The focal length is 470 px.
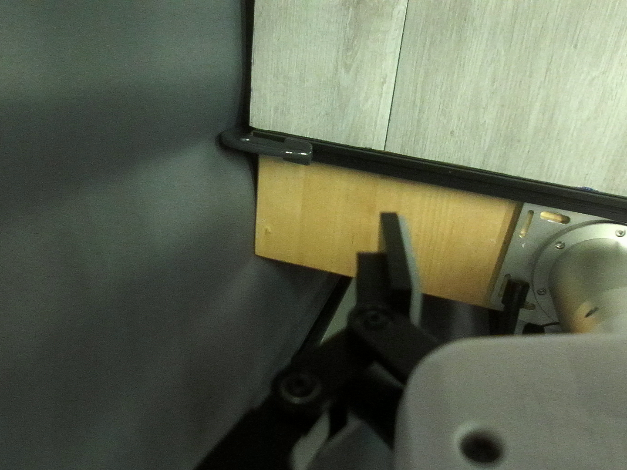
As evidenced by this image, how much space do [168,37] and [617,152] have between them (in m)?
0.424

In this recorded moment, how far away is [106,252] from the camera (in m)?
0.390

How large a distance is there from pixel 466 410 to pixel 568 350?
0.022 m

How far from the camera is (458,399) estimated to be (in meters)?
0.071

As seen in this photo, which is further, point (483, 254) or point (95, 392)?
point (483, 254)

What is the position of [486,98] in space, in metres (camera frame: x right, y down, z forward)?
(0.170, -0.134, 0.449)

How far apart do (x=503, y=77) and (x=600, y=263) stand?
19.4 cm

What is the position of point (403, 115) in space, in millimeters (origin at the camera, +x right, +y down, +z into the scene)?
(94, -123, 481)

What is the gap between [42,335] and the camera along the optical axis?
13.74 inches

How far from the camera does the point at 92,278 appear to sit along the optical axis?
382mm

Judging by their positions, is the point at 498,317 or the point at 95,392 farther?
the point at 498,317

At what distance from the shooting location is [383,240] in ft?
0.415

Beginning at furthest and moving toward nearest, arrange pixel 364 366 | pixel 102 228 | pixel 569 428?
1. pixel 102 228
2. pixel 364 366
3. pixel 569 428

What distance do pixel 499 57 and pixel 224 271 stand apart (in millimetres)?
365

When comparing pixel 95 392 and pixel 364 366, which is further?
pixel 95 392

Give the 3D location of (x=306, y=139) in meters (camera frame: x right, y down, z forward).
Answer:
(-0.007, -0.104, 0.516)

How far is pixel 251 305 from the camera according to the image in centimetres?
61.0

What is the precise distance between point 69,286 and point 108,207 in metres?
0.067

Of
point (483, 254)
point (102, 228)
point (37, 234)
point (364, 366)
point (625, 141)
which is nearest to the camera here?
point (364, 366)

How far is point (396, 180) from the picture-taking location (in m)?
0.507

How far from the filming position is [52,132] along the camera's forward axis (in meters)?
0.331

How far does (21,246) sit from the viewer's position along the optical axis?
1.067 feet

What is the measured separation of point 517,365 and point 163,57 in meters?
0.412
